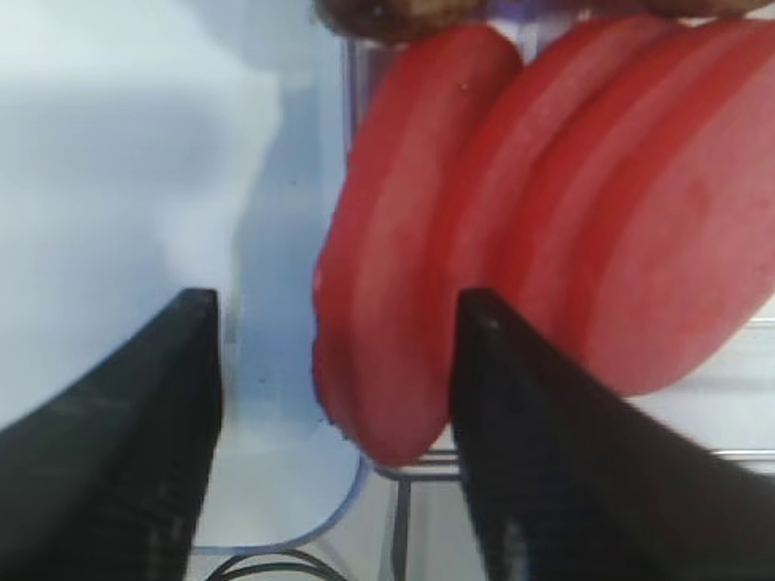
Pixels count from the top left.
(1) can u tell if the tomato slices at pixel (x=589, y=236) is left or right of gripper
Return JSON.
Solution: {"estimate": "right"}
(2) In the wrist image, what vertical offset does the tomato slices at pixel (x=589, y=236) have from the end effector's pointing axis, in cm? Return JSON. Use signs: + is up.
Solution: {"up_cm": 1.2}
